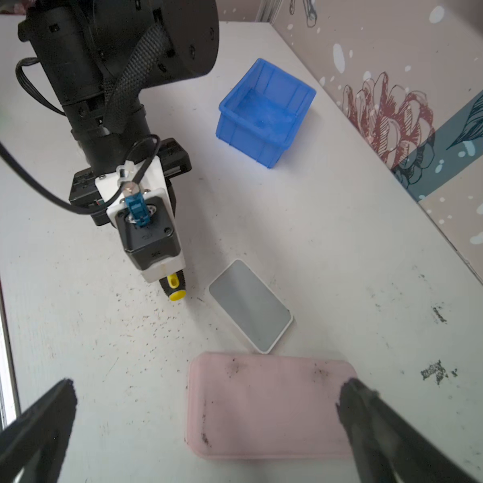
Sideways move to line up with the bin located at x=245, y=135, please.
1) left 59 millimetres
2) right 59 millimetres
2
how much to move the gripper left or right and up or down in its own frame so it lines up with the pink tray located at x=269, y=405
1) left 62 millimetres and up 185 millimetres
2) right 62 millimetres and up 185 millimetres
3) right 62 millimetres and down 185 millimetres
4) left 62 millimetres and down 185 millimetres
3
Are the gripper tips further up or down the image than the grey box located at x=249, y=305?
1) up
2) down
2
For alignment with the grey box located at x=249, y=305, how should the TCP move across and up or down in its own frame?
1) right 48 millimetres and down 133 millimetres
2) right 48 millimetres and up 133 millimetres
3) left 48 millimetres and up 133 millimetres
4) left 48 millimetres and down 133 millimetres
1
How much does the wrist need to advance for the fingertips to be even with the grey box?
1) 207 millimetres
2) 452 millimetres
1
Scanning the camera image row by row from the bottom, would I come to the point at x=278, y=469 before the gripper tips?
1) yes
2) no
1
